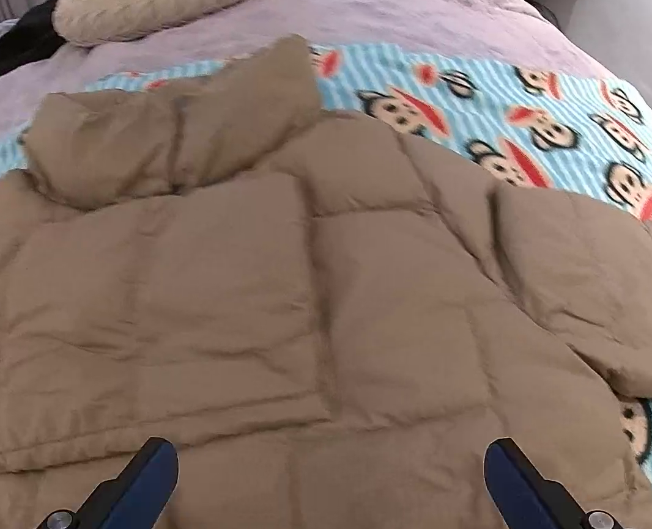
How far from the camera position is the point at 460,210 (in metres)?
0.231

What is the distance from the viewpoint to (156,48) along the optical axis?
16.04 inches

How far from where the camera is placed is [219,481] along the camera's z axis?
139 mm

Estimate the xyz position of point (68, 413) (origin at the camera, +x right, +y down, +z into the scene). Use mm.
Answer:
(-129, 67, 144)

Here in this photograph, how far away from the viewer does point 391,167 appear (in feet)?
0.793

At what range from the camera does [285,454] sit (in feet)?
0.482

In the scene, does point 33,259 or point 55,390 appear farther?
point 33,259

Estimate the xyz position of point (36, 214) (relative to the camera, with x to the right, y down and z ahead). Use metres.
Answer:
(-0.204, -0.047, 0.209)

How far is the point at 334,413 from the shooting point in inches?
6.21

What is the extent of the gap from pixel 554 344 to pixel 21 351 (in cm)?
30.1

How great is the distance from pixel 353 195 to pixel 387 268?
0.054 metres

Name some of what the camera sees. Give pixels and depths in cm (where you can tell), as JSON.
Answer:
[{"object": "tan puffer jacket", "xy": [229, 307], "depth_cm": 18.1}, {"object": "monkey-print blanket", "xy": [559, 118], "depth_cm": 33.8}, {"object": "dark garment", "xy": [15, 47]}]

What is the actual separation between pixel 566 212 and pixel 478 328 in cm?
13.3

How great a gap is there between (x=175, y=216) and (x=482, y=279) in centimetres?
18.0

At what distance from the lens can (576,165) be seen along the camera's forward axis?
295 millimetres

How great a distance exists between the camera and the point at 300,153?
0.234 m

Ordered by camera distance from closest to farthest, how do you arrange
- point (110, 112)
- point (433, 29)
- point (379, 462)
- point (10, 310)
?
point (379, 462) < point (10, 310) < point (110, 112) < point (433, 29)

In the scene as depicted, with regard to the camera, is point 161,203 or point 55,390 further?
point 161,203
